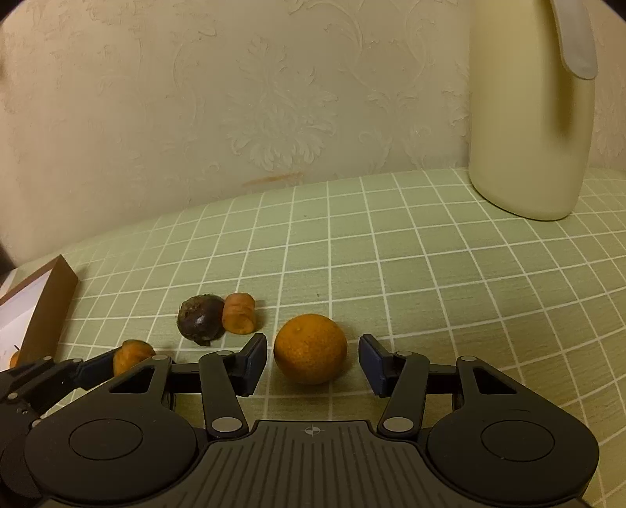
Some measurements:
Input: What's the actual width across the tangerine at [310, 349] (cm)? No need to be exact.
Output: About 4 cm.
Input: Distance between the tangerine at [310, 349] and the cream jug at [528, 117] please
(in cm) No need to be exact.
Output: About 23 cm.
Input: In terms of depth, which comes first from the camera: the tangerine at [310, 349] or the checked tablecloth at [430, 274]?
Output: The tangerine.
